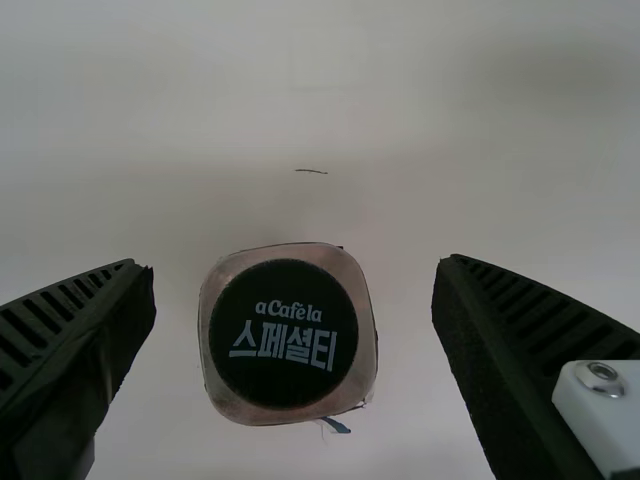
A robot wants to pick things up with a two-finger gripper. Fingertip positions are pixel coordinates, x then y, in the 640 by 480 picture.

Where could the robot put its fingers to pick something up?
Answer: [[247, 229], [337, 453]]

